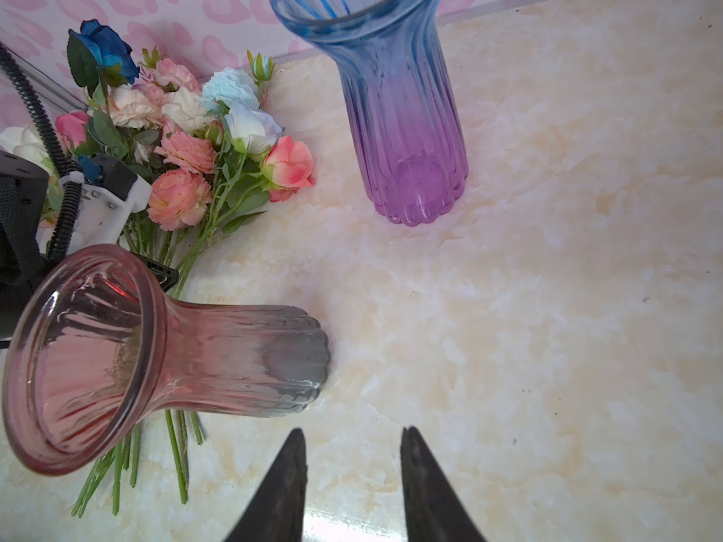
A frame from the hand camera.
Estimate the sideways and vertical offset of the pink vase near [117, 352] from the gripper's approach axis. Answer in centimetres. Move the gripper 14.1 centimetres to the left and 3.7 centimetres down.
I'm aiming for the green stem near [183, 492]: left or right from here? Left, as far as I can tell.
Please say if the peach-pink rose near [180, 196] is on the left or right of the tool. left
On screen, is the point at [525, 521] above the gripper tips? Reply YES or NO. NO.
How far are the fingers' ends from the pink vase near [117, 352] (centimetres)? It's 16.9 centimetres.
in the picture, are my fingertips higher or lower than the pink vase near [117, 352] The fingertips are lower in the picture.
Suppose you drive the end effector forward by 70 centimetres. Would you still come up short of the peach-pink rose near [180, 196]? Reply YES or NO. NO
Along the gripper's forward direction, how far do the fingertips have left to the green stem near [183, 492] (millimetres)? Roughly 138 millimetres ahead of the tips.
